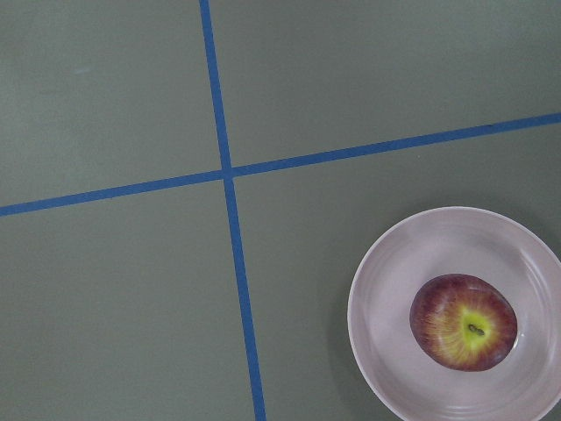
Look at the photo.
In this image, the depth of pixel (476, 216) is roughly 37 cm.
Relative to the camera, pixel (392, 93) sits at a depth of 42 cm.
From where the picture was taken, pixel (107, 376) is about 40 cm away.
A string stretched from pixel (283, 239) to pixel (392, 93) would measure 19 cm.
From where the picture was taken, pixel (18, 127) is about 45 cm away.
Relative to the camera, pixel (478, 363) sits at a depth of 31 cm.
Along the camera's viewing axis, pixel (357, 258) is 40 cm out.
